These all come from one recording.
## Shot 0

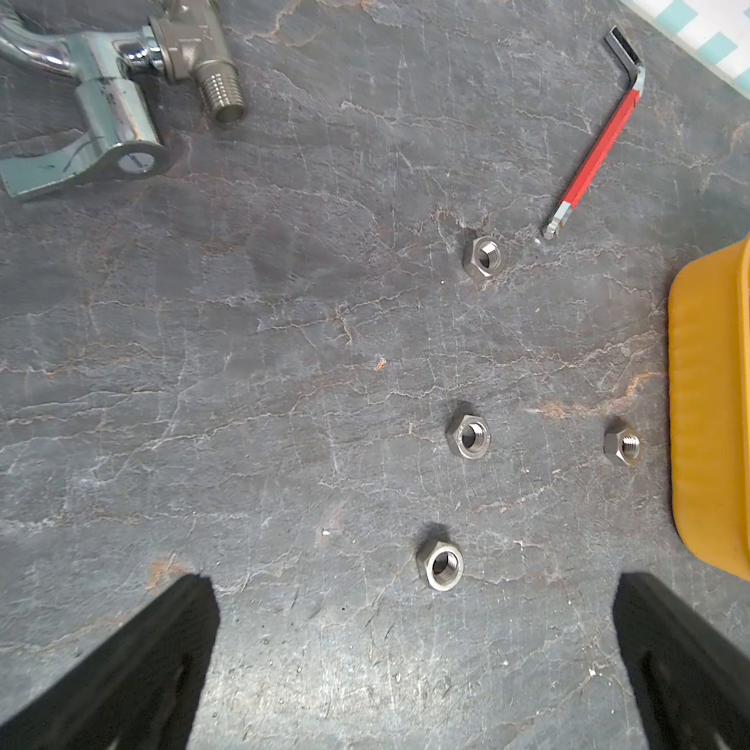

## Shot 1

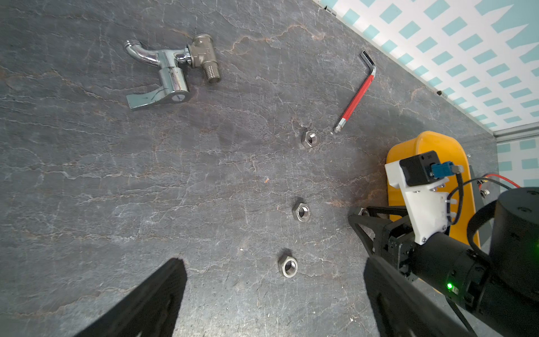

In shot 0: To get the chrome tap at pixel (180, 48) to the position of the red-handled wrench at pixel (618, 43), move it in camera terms 27.7 cm to the right, 10.5 cm up and 14.2 cm forward.
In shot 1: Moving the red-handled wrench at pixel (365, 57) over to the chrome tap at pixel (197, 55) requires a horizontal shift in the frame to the left.
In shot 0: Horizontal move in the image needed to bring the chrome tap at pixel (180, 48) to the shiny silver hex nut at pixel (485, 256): right.
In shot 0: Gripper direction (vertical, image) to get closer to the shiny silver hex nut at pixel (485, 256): up.
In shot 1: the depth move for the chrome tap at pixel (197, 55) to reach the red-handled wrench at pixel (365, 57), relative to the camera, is farther
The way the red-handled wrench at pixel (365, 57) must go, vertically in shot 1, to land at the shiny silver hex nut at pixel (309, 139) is down.
